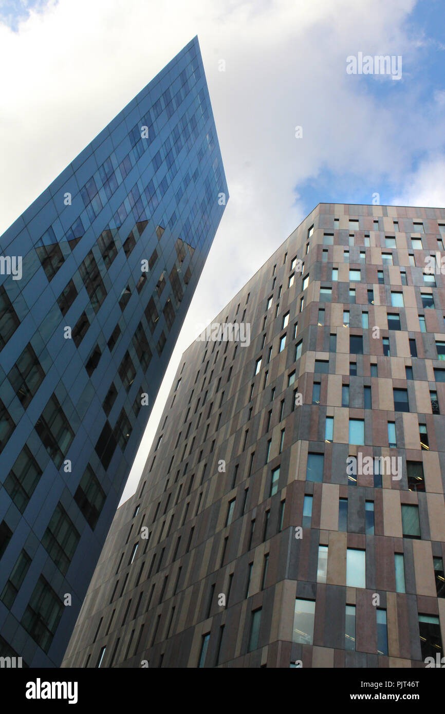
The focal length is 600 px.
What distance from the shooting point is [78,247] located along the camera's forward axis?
42188 millimetres

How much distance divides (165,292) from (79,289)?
61.0ft

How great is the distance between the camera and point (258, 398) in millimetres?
50125

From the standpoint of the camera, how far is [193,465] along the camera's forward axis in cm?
5853

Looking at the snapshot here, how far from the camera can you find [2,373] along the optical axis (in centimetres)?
3344

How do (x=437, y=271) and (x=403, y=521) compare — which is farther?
(x=437, y=271)

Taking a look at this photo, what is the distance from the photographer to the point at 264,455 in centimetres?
4338

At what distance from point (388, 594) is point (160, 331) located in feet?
115

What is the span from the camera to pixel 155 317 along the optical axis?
58219 mm

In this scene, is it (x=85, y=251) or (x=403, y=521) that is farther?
(x=85, y=251)

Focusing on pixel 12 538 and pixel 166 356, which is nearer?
pixel 12 538

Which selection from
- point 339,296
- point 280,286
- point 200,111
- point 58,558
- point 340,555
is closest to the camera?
point 340,555

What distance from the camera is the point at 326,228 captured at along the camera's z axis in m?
57.7

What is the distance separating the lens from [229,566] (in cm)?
3991

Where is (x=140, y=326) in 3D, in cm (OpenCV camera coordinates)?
(-745, -273, 5450)

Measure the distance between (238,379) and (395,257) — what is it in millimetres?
18283

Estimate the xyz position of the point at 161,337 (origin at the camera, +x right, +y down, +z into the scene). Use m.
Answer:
(-6.16, -1.93, 60.19)

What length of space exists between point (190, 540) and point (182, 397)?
1085 inches

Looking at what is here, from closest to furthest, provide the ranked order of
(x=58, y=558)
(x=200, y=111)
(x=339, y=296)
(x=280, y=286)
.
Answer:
1. (x=58, y=558)
2. (x=339, y=296)
3. (x=280, y=286)
4. (x=200, y=111)

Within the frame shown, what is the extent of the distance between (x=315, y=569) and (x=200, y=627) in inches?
406

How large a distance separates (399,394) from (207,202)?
139 ft

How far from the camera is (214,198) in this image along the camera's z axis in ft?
257

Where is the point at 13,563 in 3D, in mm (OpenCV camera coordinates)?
(-12234, 12054, 35031)
